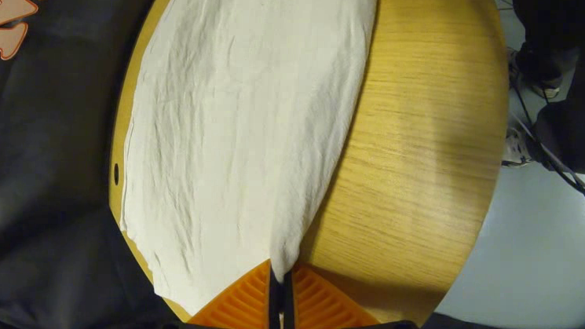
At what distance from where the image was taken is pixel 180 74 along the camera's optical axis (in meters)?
0.198

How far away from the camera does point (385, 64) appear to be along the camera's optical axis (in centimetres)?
9.9

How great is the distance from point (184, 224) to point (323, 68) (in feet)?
0.617

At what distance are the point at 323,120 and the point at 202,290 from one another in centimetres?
21.0

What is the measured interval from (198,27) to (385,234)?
0.240 m

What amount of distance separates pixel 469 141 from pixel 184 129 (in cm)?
20.5

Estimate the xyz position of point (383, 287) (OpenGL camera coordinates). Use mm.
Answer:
(45, -68, -103)

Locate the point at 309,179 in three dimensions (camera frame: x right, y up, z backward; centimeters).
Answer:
(0.8, -0.8, -12.0)

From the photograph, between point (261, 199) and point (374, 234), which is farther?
point (261, 199)

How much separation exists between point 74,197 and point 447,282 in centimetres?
73.7

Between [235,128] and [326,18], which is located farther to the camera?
[235,128]

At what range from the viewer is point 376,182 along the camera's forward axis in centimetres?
10.6

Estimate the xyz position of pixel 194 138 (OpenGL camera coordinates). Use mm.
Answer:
(-82, 24, -197)

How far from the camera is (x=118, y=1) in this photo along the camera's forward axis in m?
0.408

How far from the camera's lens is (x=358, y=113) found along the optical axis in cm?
11.0

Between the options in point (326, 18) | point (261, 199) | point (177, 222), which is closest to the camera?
point (326, 18)

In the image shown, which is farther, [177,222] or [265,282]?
[177,222]

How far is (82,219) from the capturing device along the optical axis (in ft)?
1.571

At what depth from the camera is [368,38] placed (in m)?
0.101

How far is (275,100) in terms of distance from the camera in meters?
0.143

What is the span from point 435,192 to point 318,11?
4.80 inches

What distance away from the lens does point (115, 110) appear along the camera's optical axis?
542 millimetres

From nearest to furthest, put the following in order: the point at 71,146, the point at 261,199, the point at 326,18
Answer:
the point at 326,18 < the point at 261,199 < the point at 71,146
